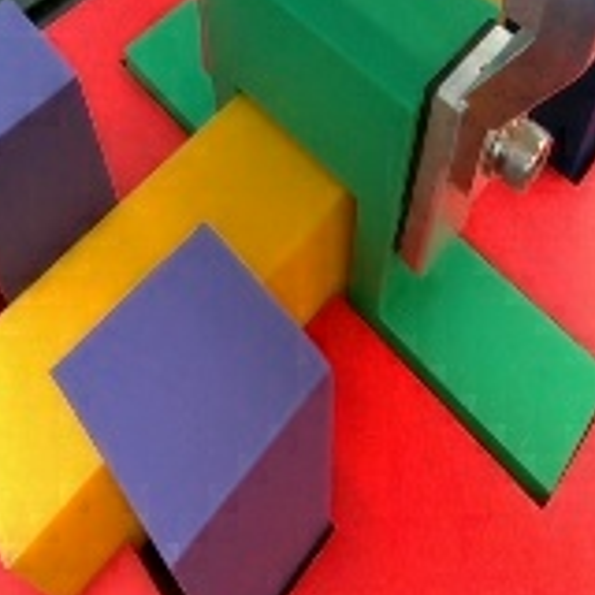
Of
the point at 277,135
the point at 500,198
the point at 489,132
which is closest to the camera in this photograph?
the point at 489,132

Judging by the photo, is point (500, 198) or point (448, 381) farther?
point (500, 198)

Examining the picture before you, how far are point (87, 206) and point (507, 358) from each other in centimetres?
10.5

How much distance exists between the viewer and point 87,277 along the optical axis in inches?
5.01

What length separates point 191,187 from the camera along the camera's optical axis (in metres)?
0.14

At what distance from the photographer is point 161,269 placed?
0.307ft

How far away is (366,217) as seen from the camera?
0.435 feet

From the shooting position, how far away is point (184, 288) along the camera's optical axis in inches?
3.62

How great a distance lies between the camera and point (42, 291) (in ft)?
0.41

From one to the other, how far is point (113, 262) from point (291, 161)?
4.5 centimetres

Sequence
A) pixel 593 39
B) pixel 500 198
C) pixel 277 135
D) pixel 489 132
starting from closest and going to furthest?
pixel 593 39
pixel 489 132
pixel 277 135
pixel 500 198

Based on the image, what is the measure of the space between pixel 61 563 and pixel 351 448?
6.4 centimetres

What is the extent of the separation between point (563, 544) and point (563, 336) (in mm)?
40

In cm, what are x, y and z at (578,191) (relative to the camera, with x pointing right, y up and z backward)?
(8.1, 2.3, -16.7)

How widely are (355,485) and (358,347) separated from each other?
0.089 feet

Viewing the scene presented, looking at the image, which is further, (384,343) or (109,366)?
(384,343)

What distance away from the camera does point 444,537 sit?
0.13 metres

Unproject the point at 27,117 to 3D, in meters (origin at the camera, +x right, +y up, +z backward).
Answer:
(-0.052, 0.026, -0.110)

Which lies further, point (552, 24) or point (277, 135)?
point (277, 135)

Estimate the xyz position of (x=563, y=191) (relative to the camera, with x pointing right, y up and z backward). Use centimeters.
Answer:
(7.6, 2.3, -16.7)

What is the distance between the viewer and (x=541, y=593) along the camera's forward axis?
0.405 ft

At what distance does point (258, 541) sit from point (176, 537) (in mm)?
25

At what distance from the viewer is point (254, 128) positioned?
14.4 centimetres
